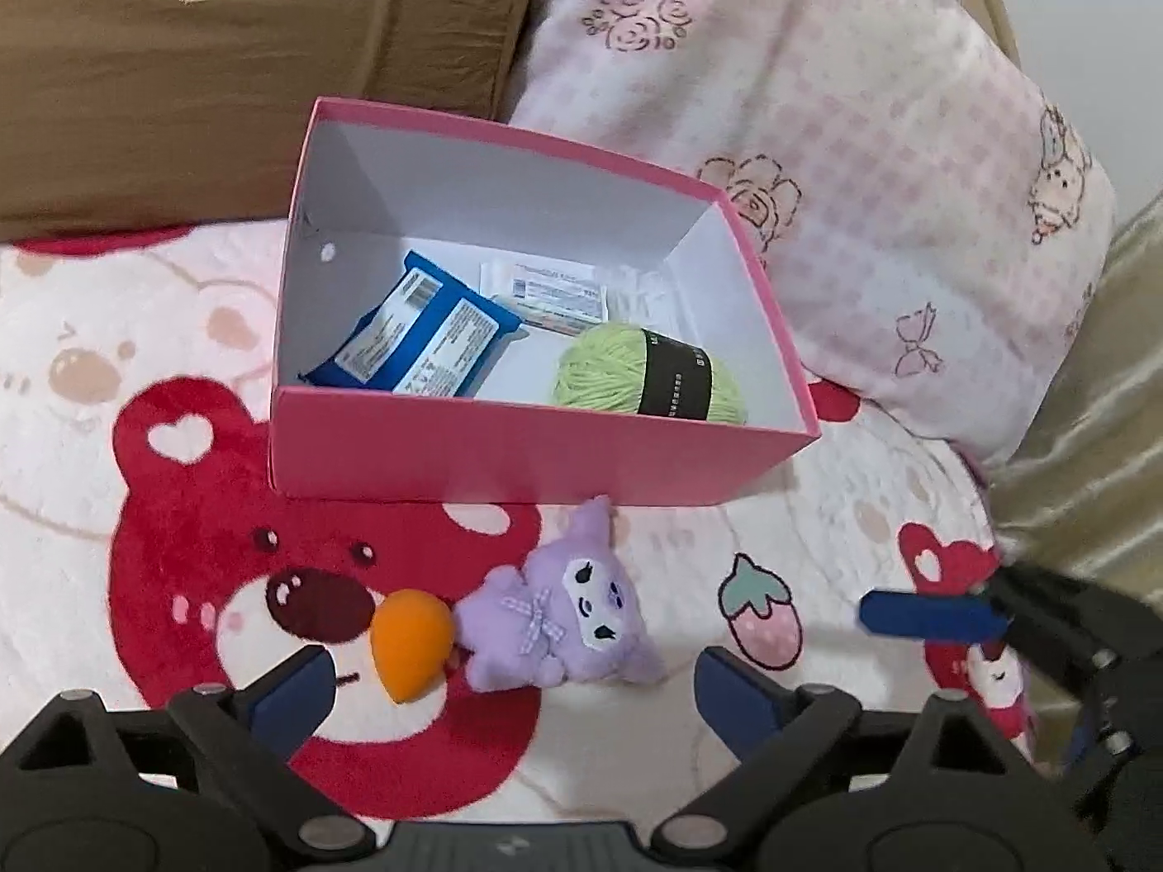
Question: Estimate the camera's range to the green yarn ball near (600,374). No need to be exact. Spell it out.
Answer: thirteen inches

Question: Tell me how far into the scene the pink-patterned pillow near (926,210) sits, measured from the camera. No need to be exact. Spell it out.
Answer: fifteen inches

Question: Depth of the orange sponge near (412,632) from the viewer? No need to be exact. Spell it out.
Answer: eleven inches

